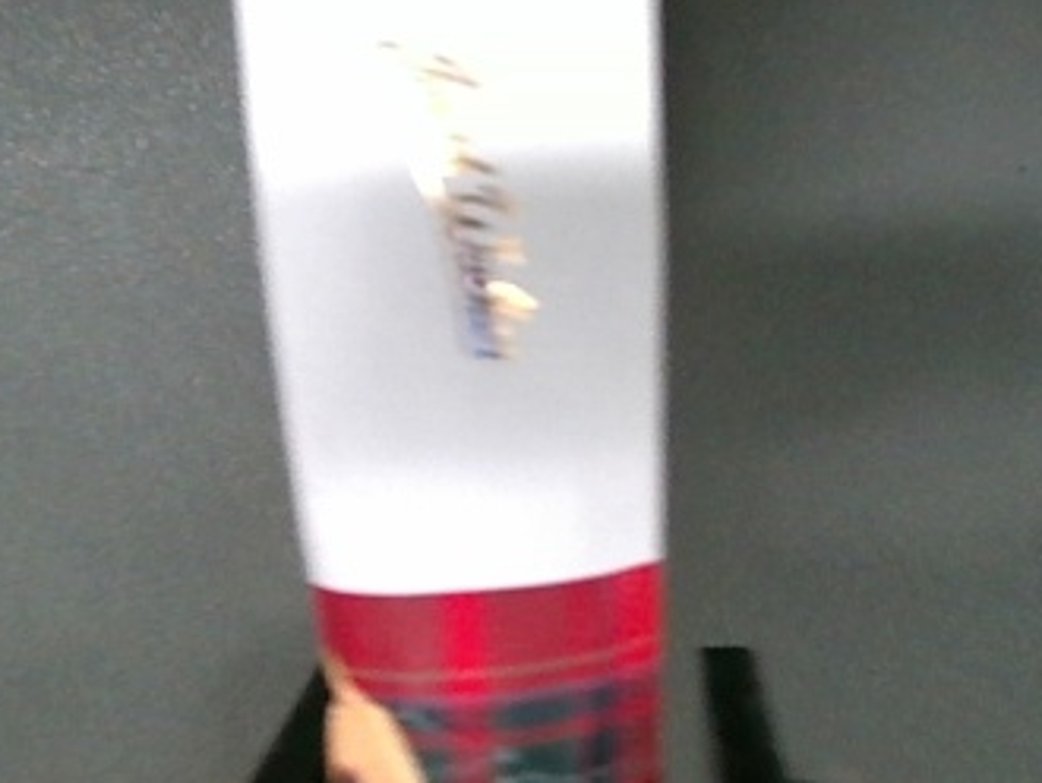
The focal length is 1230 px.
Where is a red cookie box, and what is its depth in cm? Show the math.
Position in the image: (453, 320)
Edges: (269, 333), (663, 308)
Apparent size = √((663 - 269)² + (333 - 308)²) = 395 px
Real size ≈ 3.8 cm
Distance from the camera = focal length · real size / apparent size = 1230 · 3.8 / 395 = 11.8 cm
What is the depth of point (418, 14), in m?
0.113
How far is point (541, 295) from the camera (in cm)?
11.6
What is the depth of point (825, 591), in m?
0.208
